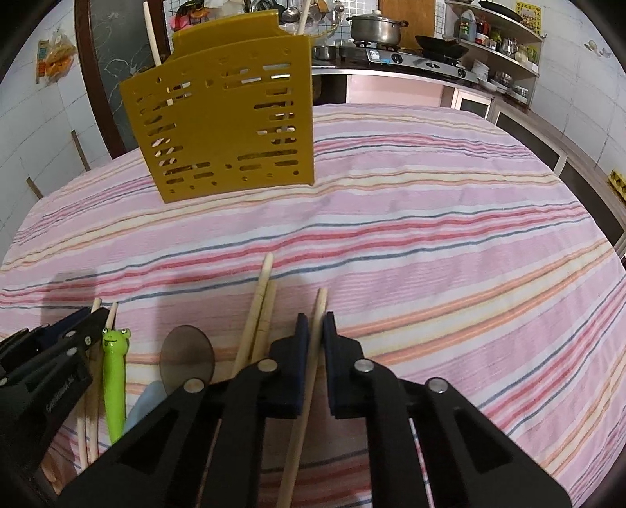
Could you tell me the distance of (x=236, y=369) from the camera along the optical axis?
107mm

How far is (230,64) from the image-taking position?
0.389 feet

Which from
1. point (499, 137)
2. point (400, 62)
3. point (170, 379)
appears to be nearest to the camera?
point (170, 379)

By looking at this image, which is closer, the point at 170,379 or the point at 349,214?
the point at 170,379

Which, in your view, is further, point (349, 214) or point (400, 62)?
point (400, 62)

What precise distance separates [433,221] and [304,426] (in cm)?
16.2

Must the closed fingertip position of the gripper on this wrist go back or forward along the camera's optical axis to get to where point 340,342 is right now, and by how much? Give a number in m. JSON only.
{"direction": "back", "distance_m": 0.032}

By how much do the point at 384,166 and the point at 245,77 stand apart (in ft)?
0.487

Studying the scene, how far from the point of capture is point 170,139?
0.508 feet

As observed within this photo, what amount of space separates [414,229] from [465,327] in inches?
3.05

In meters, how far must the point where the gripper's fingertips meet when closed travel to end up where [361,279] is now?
0.037

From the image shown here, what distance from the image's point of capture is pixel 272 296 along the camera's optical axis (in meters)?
0.134

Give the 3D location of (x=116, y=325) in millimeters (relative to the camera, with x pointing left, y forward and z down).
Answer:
(138, 121, 48)

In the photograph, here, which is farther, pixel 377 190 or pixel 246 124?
pixel 377 190

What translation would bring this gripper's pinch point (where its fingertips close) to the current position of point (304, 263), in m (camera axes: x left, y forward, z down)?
(0.007, 0.019, -0.032)

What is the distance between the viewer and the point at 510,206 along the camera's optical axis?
181 mm

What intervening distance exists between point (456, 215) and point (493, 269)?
0.056 m

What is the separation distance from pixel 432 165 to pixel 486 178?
72 mm

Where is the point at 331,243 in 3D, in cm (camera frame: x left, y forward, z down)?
(-1.1, 15.6, -0.8)

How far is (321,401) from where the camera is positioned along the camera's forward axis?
0.099m

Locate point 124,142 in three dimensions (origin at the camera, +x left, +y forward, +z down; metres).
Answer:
(1.271, 1.104, -0.762)

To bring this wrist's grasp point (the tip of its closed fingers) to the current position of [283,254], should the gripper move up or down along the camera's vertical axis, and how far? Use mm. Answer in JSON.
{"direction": "up", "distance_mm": 37}

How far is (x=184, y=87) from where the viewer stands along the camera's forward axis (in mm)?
124

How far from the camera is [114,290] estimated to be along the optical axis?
0.138 meters

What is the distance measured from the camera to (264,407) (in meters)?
0.066

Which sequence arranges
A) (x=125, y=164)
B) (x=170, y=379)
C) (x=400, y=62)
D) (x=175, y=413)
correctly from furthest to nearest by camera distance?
1. (x=400, y=62)
2. (x=125, y=164)
3. (x=170, y=379)
4. (x=175, y=413)

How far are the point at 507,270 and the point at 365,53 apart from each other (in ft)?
3.488
